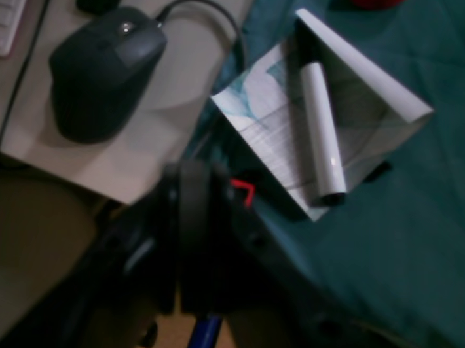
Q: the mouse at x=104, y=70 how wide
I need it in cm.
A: Maybe 7.2 cm.
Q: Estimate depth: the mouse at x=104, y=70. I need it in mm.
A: 265 mm or so.
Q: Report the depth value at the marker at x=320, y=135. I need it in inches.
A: Estimated at 9.6 in.
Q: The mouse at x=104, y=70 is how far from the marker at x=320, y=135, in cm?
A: It's about 16.4 cm.
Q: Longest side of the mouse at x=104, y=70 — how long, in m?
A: I'd put the mouse at x=104, y=70 at 0.117 m.
